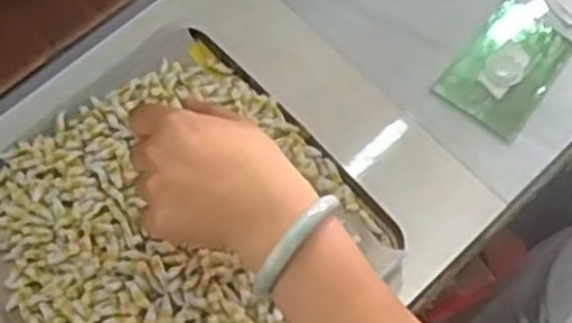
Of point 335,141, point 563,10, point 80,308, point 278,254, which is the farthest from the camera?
point 563,10

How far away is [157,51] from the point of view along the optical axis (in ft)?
2.057

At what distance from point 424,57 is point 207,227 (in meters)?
0.270

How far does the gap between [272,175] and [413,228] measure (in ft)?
0.585

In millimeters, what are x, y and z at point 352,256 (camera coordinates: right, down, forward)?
(34, 49, 443)

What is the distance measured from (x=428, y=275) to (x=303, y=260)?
0.171 meters

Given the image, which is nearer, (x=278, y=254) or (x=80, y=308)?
(x=278, y=254)

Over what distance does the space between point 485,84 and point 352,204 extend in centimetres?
13.9

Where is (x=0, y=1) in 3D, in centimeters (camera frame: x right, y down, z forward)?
(-21.2, -11.8, 62.5)

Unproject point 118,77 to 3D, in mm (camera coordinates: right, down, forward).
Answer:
(-122, -61, 614)

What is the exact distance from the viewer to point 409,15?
0.658 metres

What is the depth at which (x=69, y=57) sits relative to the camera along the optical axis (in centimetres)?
61.4

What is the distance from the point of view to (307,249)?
44.3 cm

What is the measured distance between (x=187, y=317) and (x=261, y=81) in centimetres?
18.5

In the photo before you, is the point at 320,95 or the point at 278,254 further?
the point at 320,95

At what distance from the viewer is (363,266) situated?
44.3 centimetres

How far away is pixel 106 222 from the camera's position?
1.831 feet

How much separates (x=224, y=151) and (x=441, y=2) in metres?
0.279

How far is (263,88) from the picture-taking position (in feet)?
2.040

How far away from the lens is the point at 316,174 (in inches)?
23.43

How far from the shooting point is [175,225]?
45.2cm

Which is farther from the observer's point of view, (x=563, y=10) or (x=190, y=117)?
(x=563, y=10)

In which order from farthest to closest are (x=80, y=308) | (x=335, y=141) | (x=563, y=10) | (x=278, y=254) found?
(x=563, y=10) → (x=335, y=141) → (x=80, y=308) → (x=278, y=254)
